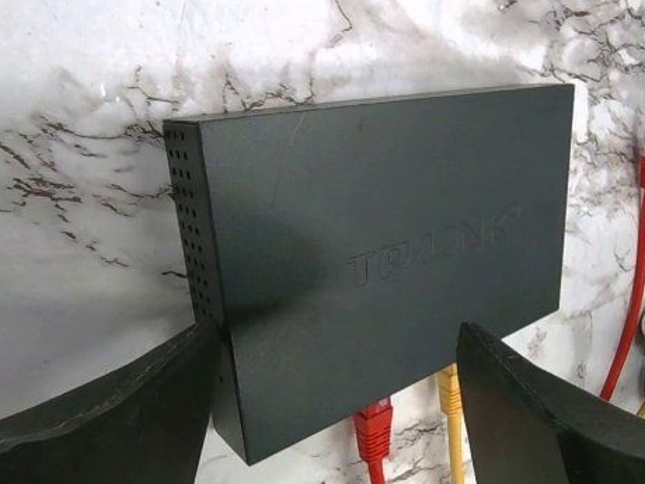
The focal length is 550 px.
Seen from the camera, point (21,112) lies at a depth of 13.4 cm.
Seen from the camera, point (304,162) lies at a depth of 15.1 cm.
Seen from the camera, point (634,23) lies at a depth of 27.7 cm.
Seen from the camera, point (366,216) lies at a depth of 16.8 cm.
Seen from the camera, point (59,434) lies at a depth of 7.6 cm.
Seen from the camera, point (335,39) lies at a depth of 17.8 cm.
